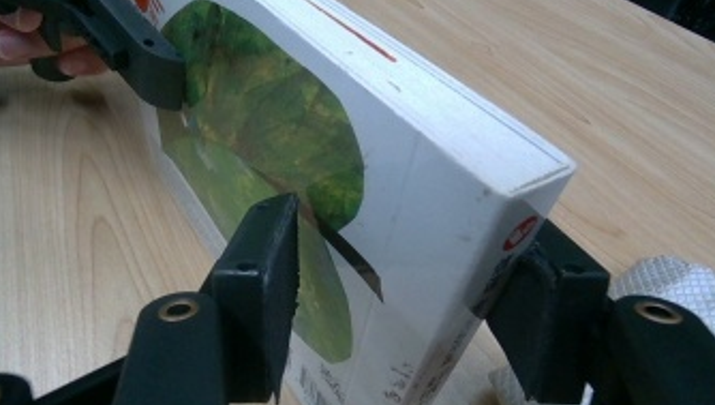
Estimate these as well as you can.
In the real scene, the spot at column 37, row 181 and the book seen at column 317, row 138 are separated by 20 cm, point to point.
The paper towel seen at column 703, row 298 sits 16 cm from the camera.
Along the camera's viewing axis, the book seen at column 317, row 138 is 9 cm out.
